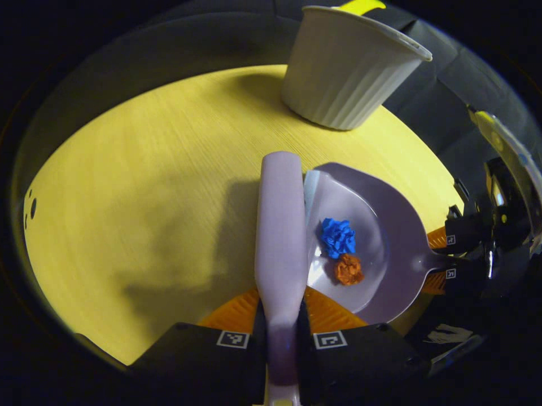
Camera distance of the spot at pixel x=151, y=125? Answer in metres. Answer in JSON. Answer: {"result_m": 0.224}
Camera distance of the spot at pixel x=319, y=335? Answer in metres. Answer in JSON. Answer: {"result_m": 0.063}
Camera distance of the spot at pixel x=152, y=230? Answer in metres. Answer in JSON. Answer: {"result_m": 0.170}
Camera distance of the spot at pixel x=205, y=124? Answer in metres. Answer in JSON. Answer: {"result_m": 0.235}
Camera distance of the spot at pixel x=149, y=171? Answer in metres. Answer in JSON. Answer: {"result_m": 0.195}
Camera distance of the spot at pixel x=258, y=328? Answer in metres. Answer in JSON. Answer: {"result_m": 0.079}
